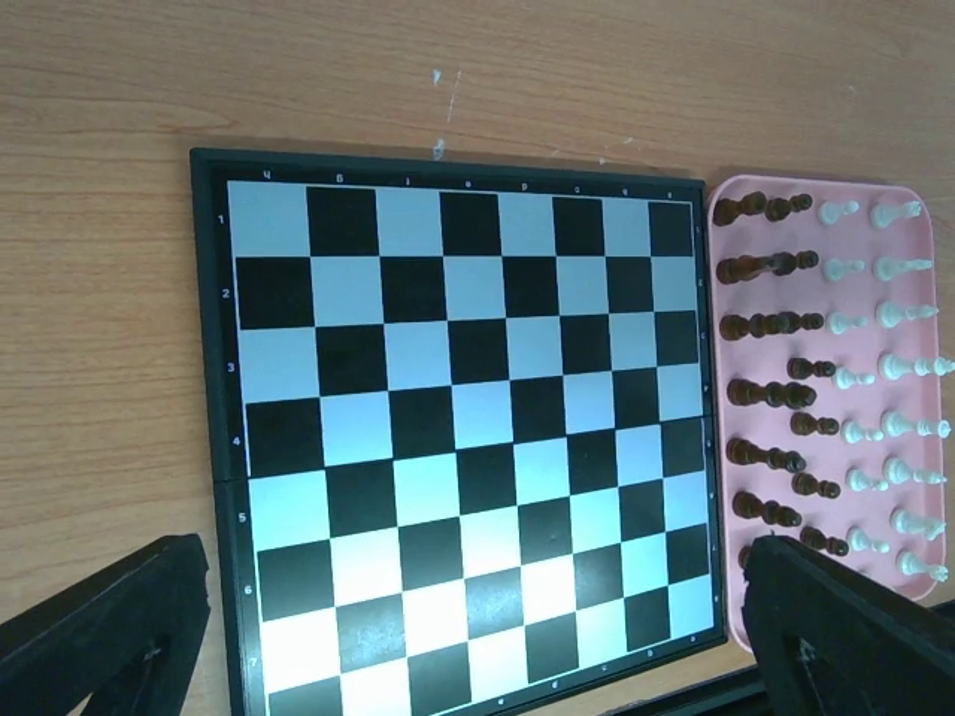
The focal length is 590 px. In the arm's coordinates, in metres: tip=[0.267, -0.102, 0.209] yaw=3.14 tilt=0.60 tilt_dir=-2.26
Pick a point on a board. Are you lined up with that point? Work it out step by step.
Board: at (458, 373)
Going straight down, the gripper lands at: (315, 445)
Gap right in the picture ≈ 0.069 m
Gap up in the picture ≈ 0.033 m
Picture right, in the arm's axes = (cos(yaw), sin(yaw)) = (cos(3.14), sin(3.14)) = (-1.000, 0.002)
Picture up, in the arm's axes = (-sin(yaw), cos(yaw)) = (-0.002, -1.000)
Move = gap right * picture right + gap up * picture up = 0.069 * (-1.000, 0.002) + 0.033 * (-0.002, -1.000) = (-0.069, -0.033) m
New position = tip + move = (0.267, -0.102) + (-0.069, -0.033) = (0.198, -0.135) m
Length of the move = sqrt((-0.069)^2 + (-0.033)^2) = 0.076 m
Lined up (within 0.02 m)? 0.076 >= 0.02, so no
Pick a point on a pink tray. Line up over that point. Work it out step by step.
Pink tray: at (757, 358)
Going straight down, the gripper lands at: (315, 445)
Gap right in the picture ≈ 0.285 m
Gap up in the picture ≈ 0.042 m
Picture right, in the arm's axes = (cos(yaw), sin(yaw)) = (cos(3.14), sin(3.14)) = (-1.000, 0.002)
Picture up, in the arm's axes = (-sin(yaw), cos(yaw)) = (-0.002, -1.000)
Move = gap right * picture right + gap up * picture up = 0.285 * (-1.000, 0.002) + 0.042 * (-0.002, -1.000) = (-0.285, -0.041) m
New position = tip + move = (0.267, -0.102) + (-0.285, -0.041) = (-0.018, -0.143) m
Length of the move = sqrt((-0.285)^2 + (-0.041)^2) = 0.288 m
Lined up before moving (within 0.02 m)? 0.288 >= 0.02, so no
